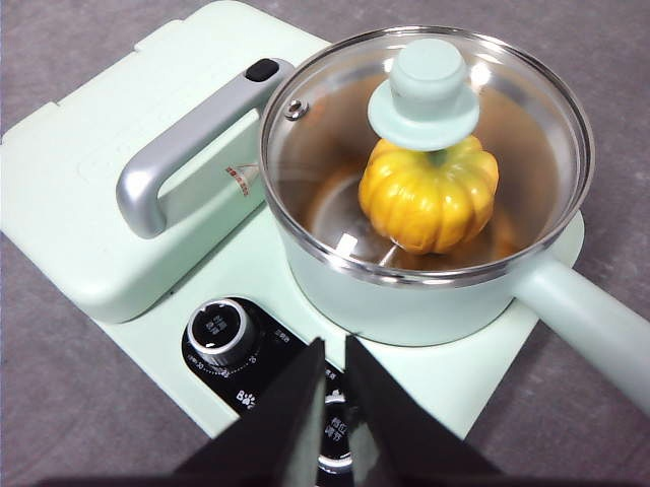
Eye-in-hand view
Prompt: Would pulling the lid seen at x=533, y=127 toward the pumpkin mean dragging it to the left in the image?
Response: Yes.

Prompt: Numbering the items starting from the image's left edge, which gets number 1, the pumpkin or the lid?
Response: The pumpkin.

